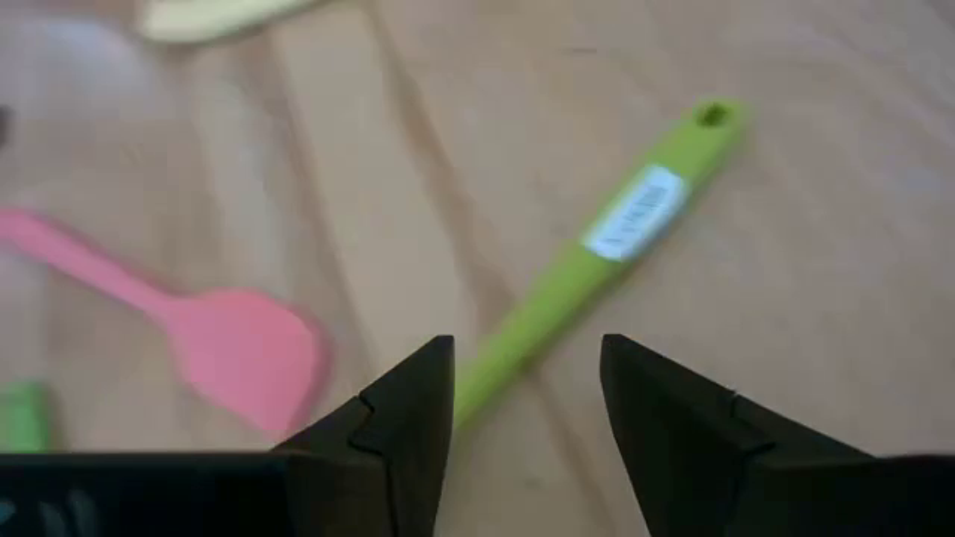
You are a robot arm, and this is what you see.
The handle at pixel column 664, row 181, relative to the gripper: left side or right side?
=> Right.
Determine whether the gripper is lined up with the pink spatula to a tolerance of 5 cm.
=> No.
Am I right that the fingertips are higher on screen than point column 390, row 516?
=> Yes.
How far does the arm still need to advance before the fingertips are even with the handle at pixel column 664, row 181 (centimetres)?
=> About 3.2 cm.
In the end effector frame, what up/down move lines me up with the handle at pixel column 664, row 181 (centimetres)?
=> Up 3.3 cm.
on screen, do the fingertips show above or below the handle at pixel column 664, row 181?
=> Below.
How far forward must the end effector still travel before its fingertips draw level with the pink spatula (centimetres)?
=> About 5.2 cm.
